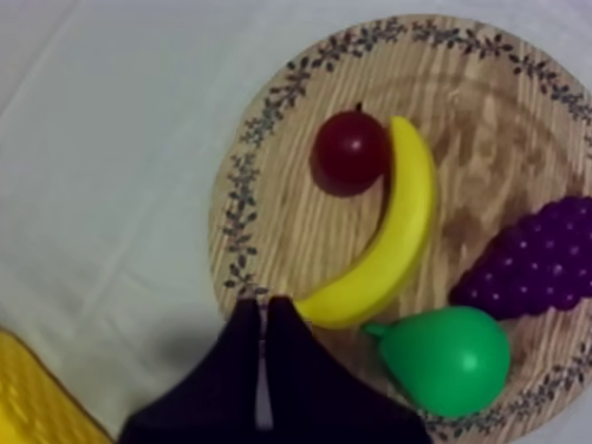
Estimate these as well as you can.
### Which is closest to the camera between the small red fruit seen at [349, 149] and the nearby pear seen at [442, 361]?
Closer: the nearby pear

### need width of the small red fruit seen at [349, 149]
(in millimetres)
Best guess: 53 mm.

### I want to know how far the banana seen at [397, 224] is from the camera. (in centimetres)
Roughly 27.9 cm.

